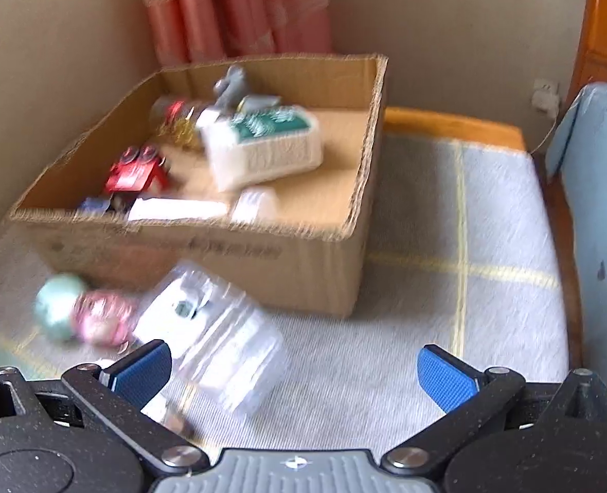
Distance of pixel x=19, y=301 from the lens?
Pixel x=19, y=301 sits about 10.6 inches away.
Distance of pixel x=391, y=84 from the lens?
Pixel x=391, y=84 sits about 45.0 inches away.
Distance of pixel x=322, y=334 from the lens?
Pixel x=322, y=334 sits about 9.0 inches away.
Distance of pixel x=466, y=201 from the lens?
Pixel x=466, y=201 sits about 11.6 inches away.
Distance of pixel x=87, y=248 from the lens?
Pixel x=87, y=248 sits about 9.1 inches away.
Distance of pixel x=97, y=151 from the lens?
Pixel x=97, y=151 sits about 12.3 inches away.
